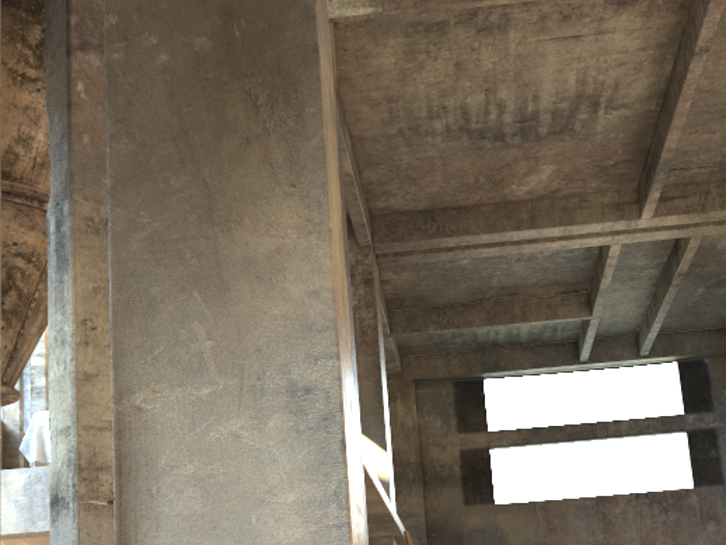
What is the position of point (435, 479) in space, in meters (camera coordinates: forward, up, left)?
(29.14, -4.96, -1.73)

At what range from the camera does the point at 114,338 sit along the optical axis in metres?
5.91

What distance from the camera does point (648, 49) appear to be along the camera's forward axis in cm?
1654

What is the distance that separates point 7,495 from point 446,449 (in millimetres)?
17300

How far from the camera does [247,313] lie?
589cm

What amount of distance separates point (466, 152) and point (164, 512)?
46.1 feet

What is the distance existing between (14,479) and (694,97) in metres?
10.8

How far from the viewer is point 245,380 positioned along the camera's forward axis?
5.78m

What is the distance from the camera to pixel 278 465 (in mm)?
5623

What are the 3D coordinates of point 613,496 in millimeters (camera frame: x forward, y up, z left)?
(28579, -5276, -5904)

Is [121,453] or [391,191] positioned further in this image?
[391,191]

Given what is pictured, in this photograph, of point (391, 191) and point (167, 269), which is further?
point (391, 191)

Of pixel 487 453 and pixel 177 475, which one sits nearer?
pixel 177 475

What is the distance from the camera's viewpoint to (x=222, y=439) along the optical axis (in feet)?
18.7

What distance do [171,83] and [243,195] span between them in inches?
28.4

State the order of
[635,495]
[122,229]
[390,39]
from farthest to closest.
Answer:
[635,495]
[390,39]
[122,229]

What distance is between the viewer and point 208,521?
18.3 feet

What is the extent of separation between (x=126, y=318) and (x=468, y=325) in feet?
67.1

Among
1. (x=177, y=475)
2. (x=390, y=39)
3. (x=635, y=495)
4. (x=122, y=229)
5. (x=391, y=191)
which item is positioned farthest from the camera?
(x=635, y=495)

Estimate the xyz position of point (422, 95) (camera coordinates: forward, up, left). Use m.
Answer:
(17.33, 2.41, -0.82)

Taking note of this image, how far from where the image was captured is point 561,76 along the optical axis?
1706 centimetres

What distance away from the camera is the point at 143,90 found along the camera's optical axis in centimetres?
633

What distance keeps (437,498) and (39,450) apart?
53.7 feet
